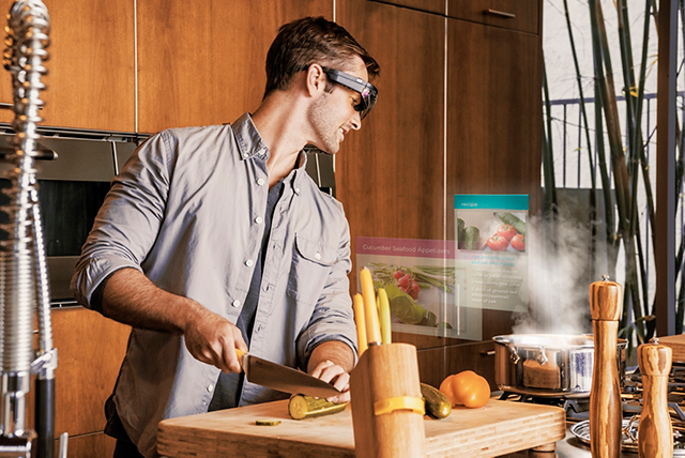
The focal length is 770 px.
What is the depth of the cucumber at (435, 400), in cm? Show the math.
Opposite edges: (429, 384), (437, 419)
Real size ≈ 5.1 cm
Apparent size = √((437 − 429)² + (419 − 384)²) = 36 px
Distance from the camera = focal length × real size ÷ apparent size = 770 × 5.1 ÷ 36 = 109.1 cm
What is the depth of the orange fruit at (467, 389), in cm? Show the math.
Opposite edges: (439, 389), (490, 389)
Real size ≈ 7.9 cm
Apparent size = 490 − 439 = 51 px
Distance from the camera = focal length × real size ÷ apparent size = 770 × 7.9 ÷ 51 = 119.3 cm
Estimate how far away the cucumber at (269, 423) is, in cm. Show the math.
Opposite edges: (255, 422), (281, 422)
Real size ≈ 3.6 cm
Apparent size = 281 − 255 = 26 px
Distance from the camera = focal length × real size ÷ apparent size = 770 × 3.6 ÷ 26 = 106.6 cm
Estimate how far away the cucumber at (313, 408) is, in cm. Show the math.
Opposite edges: (289, 400), (345, 408)
Real size ≈ 8.2 cm
Apparent size = √((345 − 289)² + (408 − 400)²) = 57 px
Distance from the camera = focal length × real size ÷ apparent size = 770 × 8.2 ÷ 57 = 110.8 cm
